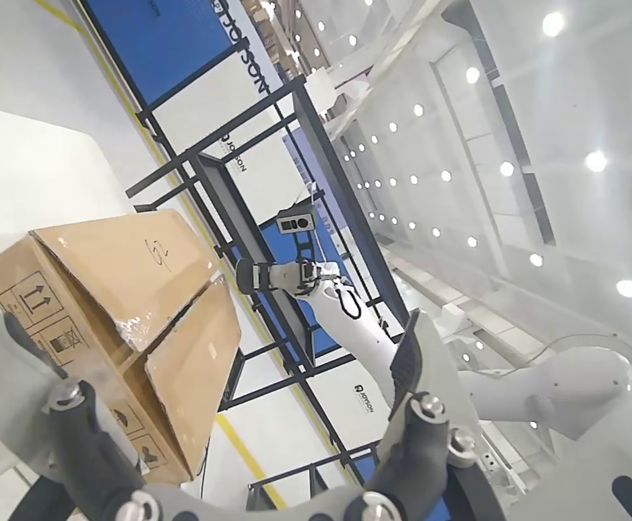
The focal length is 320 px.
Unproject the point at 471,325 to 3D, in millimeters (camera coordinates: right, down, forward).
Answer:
(2741, 1159, 6109)

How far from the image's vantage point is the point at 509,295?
6169mm

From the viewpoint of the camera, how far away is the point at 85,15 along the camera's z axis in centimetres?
272.9

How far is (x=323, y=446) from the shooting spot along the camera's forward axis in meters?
3.195

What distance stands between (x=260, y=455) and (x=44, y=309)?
2.136m

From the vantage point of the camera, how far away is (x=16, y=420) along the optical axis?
0.059 meters

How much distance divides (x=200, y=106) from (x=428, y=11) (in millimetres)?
3964

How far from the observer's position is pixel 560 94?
4.522 meters

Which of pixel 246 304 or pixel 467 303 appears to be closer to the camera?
pixel 246 304

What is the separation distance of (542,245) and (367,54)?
393.7cm

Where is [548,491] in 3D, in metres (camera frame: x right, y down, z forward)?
(0.273, 0.265, 0.373)

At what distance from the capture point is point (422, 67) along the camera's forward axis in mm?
5749

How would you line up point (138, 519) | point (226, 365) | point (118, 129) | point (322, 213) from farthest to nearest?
point (322, 213) → point (118, 129) → point (226, 365) → point (138, 519)

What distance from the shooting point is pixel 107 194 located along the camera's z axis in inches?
24.39

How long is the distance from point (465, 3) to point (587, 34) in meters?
1.668

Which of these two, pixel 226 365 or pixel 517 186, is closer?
pixel 226 365

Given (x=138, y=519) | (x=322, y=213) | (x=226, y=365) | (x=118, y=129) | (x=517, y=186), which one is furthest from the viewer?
(x=517, y=186)

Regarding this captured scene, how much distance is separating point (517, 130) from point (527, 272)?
222.6 cm

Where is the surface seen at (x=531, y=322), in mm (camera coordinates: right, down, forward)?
(3586, 1036, 5861)

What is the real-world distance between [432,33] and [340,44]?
1383 millimetres

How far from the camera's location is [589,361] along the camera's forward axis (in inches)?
19.90

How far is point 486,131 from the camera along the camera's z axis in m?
5.392

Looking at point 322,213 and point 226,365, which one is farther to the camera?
point 322,213
